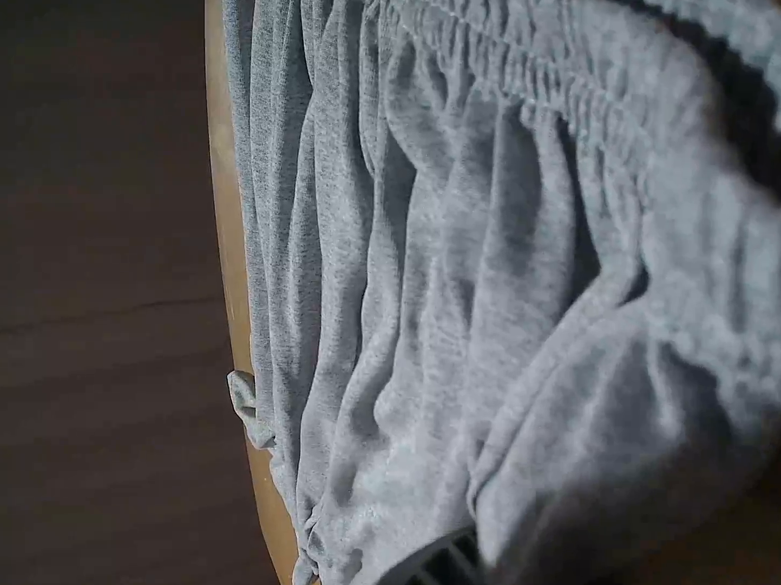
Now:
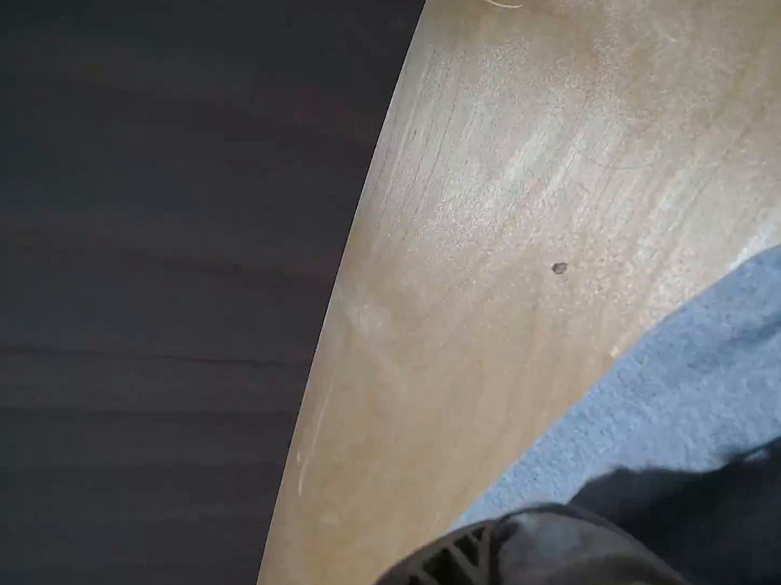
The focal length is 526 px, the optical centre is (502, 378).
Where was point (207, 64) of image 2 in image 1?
[119, 37]
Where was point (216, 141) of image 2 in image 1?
[142, 99]
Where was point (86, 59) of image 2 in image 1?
[23, 61]
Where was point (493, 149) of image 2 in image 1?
out of view
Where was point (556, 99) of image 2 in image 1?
out of view
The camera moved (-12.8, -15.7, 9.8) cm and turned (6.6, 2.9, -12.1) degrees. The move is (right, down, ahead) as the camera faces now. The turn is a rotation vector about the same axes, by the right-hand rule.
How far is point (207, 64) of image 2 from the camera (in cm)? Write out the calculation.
Same point in image 1: (119, 37)
Lens distortion: too large to triangulate
Depth by eye ≈ 64.5 cm
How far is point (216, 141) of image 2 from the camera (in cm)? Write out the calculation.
Same point in image 1: (142, 99)
Lens distortion: too large to triangulate
Depth by eye ≈ 72.3 cm
